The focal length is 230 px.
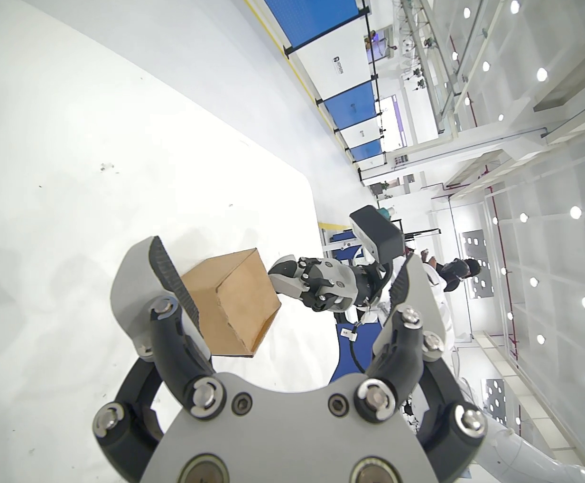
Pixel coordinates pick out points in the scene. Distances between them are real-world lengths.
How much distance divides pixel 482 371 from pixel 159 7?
832.9cm

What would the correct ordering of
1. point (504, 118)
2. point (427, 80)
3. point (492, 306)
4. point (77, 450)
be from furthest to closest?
1. point (492, 306)
2. point (427, 80)
3. point (504, 118)
4. point (77, 450)

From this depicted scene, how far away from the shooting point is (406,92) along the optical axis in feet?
17.80

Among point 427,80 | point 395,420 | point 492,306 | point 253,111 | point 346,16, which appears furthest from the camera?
point 492,306

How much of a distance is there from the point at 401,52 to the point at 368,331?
251.97 inches

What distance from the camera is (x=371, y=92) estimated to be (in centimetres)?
419.6

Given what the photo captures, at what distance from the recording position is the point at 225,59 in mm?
1700

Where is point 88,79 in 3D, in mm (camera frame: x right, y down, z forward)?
(-191, -153, 196)

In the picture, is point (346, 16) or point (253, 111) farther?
point (346, 16)

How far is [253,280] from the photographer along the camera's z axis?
24.2 centimetres

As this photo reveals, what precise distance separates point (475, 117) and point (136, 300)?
25.224 feet

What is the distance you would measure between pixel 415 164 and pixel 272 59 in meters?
4.37

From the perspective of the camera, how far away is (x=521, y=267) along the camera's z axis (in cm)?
523.9

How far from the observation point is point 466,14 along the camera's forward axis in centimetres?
401.7

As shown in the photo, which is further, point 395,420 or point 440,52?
point 440,52

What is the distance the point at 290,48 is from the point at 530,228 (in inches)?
240.56

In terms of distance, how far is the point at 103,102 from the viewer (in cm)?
20.6

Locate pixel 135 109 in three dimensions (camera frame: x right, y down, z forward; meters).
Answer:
(-0.171, -0.145, 0.238)

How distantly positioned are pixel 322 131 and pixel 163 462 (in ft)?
15.93

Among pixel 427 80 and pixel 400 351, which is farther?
pixel 427 80

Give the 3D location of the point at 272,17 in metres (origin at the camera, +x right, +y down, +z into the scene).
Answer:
(-0.251, -2.759, 2.696)

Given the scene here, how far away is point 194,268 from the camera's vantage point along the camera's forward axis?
26.6 cm

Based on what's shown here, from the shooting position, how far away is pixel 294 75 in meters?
3.32
